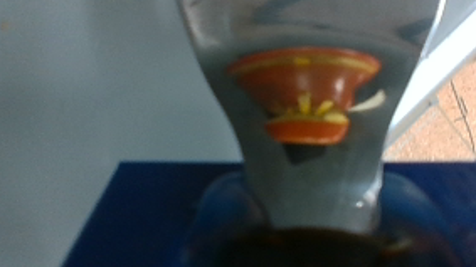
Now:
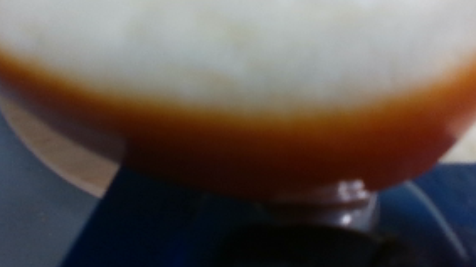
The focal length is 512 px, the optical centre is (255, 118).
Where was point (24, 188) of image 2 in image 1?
out of view
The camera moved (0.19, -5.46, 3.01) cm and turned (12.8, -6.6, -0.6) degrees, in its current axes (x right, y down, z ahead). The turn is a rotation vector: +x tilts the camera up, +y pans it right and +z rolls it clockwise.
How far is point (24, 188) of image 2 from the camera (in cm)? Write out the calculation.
In image 1: out of view, so can't triangulate
Depth by eye ~ 13.3 cm
